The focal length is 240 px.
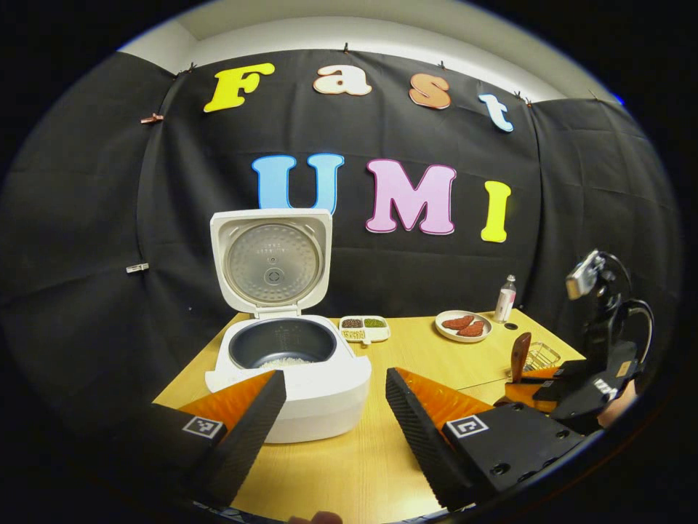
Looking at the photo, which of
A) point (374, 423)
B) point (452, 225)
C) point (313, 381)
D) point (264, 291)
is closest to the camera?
point (313, 381)

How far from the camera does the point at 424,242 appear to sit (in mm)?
837

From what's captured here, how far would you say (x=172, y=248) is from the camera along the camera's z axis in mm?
718

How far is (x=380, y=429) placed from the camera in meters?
0.302

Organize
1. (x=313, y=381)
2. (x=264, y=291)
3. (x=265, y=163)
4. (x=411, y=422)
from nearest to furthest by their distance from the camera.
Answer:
(x=411, y=422) < (x=313, y=381) < (x=264, y=291) < (x=265, y=163)

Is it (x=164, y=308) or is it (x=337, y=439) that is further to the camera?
(x=164, y=308)

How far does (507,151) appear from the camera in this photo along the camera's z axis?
2.397 feet

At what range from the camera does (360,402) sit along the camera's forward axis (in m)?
0.268

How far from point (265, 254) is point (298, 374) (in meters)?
0.276

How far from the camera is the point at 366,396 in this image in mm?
274

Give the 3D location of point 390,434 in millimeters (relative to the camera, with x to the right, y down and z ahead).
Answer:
(80, 332, 289)

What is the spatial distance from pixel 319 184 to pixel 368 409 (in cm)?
75.2

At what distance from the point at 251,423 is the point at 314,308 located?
785mm

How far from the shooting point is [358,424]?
31.7 centimetres

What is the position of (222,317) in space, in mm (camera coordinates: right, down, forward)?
(-503, 253, 809)

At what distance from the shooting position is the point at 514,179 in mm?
764

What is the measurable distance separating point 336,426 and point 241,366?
185mm

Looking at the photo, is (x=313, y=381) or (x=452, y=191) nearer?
(x=313, y=381)

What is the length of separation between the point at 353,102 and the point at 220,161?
1.859 ft

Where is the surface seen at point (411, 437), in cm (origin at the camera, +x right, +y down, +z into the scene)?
(3.4, 9.9, 8.1)

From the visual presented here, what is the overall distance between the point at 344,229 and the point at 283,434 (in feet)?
2.310

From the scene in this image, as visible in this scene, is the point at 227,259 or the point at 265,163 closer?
the point at 227,259

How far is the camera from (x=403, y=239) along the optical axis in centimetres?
83.1
